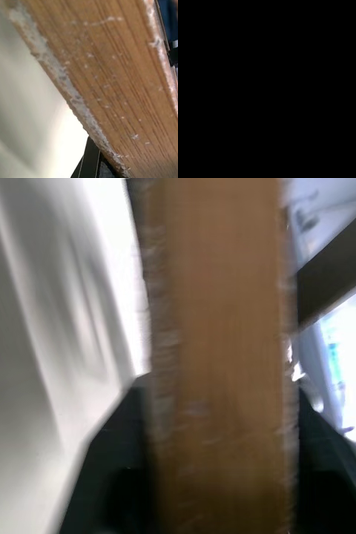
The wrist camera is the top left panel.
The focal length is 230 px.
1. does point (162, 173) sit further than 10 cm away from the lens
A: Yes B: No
B
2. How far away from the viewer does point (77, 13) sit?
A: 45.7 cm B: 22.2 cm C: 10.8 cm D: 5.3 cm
D
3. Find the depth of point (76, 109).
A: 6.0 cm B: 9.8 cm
A
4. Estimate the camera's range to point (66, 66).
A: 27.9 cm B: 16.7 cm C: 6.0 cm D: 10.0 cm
C
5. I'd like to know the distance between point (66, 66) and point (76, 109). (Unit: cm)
1.1 cm
